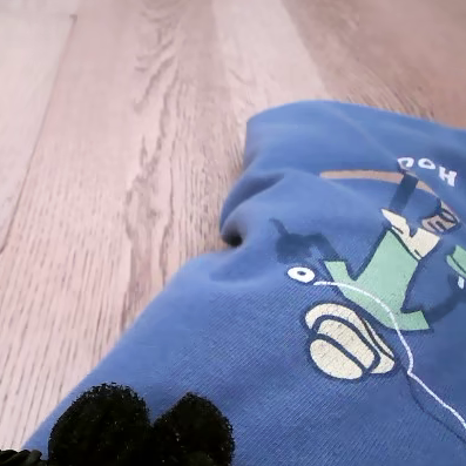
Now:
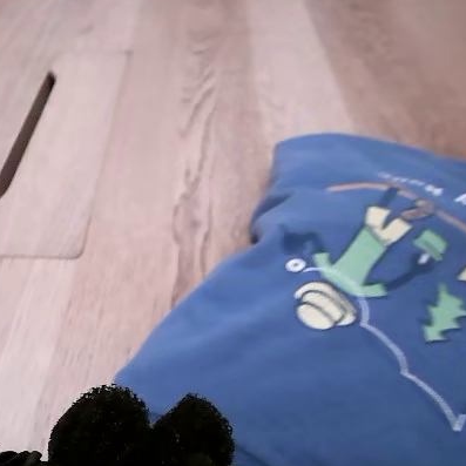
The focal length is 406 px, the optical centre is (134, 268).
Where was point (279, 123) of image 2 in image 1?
[250, 99]
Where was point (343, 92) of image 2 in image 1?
[319, 68]
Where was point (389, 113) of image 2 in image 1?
[371, 93]
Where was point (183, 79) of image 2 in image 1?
[138, 47]
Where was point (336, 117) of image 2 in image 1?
[314, 95]
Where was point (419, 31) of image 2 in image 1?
[394, 12]
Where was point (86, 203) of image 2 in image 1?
[13, 185]
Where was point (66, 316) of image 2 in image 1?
out of view
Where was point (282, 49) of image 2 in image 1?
[249, 22]
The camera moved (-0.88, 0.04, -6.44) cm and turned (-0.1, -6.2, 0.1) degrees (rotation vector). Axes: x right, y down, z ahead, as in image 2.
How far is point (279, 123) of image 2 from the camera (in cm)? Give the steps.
Match in image 1: (250, 99)
Lens distortion: small
Without the rotation = (250, 99) rotated by (0.1, 6.2, -0.1) degrees = (299, 91)
Shift in y = 91 − 123 = -32 px
Pixels from centre = 91 − 268 = -177 px
Depth = (focal length × move down − pixels from centre × move ahead) ÷ shift = (406 × 0.04 − (-177) × (-6.44)) ÷ (-32) = (16.24 − 1139.88) ÷ (-32) = -1123.64 ÷ (-32) = 35.1 cm
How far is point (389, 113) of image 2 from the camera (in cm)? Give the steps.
Match in image 1: (371, 93)
Lens distortion: small
Without the rotation = (371, 93) rotated by (0.1, 6.2, -0.1) degrees = (434, 79)
Shift in x = 434 − 389 = 45 px
Pixels from centre = 434 − 134 = 300 px
Depth = (focal length × move right − pixels from centre × move ahead) ÷ shift = (406 × (-0.88) − 300 × (-6.44)) ÷ 45 = (-357.28 − (-1932)) ÷ 45 = 1574.72 ÷ 45 = 35.0 cm
